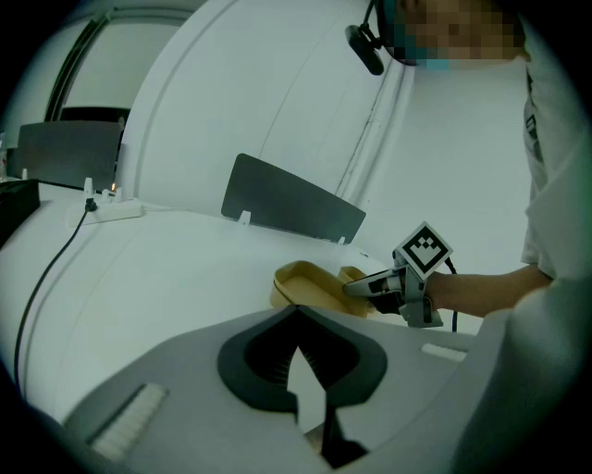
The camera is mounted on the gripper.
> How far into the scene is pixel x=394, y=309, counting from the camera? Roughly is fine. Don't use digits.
nine inches
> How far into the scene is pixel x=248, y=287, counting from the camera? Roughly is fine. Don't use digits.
ten inches
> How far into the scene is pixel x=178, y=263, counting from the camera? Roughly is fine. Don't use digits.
nine inches
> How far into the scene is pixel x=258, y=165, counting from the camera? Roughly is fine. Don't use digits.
eighteen inches
